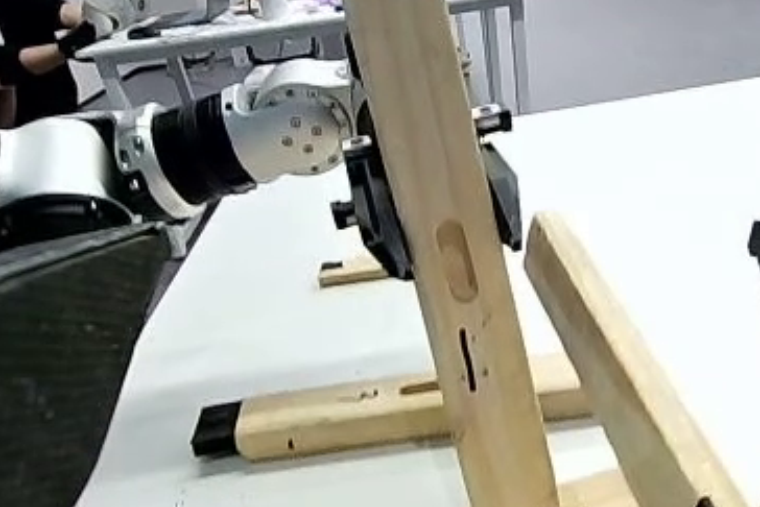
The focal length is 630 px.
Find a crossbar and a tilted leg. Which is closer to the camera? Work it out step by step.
Crossbar: pixel (621, 389), depth ~ 18.6 cm
Tilted leg: pixel (443, 282), depth ~ 23.9 cm
Comparison: 18.6 < 23.9
Answer: crossbar
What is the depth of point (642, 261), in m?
0.51
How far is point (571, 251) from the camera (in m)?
0.21
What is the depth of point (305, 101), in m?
0.35
